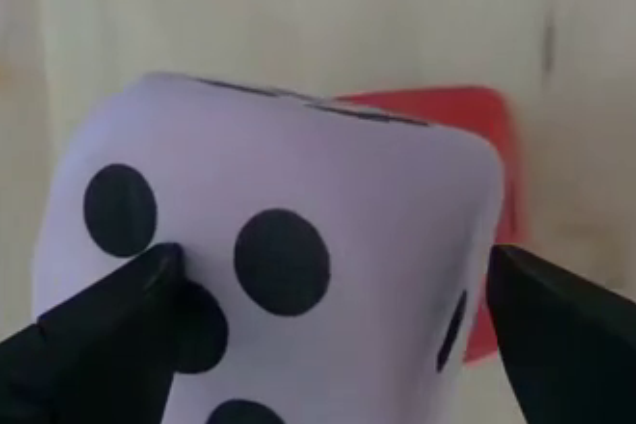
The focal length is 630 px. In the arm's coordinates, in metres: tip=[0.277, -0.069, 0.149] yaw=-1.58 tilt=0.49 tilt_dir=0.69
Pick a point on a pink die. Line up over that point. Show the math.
Pink die: at (270, 301)
Spot straight below the gripper: (328, 273)
Gap right in the picture ≈ -0.007 m
Gap up in the picture ≈ -0.003 m
Picture right, in the arm's axes = (cos(yaw), sin(yaw)) = (cos(-1.58), sin(-1.58)) = (-0.009, -1.000)
Picture up, in the arm's axes = (-sin(yaw), cos(yaw)) = (1.000, -0.009)
Move = gap right × picture right + gap up × picture up = -0.007 × (-0.009, -1.000) + (-0.003) × (1.000, -0.009) = (-0.003, 0.007) m
Goal = tip + move = (0.277, -0.069) + (-0.003, 0.007) = (0.274, -0.062) m
Distance to move = √((-0.003)² + 0.007²) = 0.008 m
Lined up to begin with (within 0.02 m)? 0.008 < 0.02, so yes
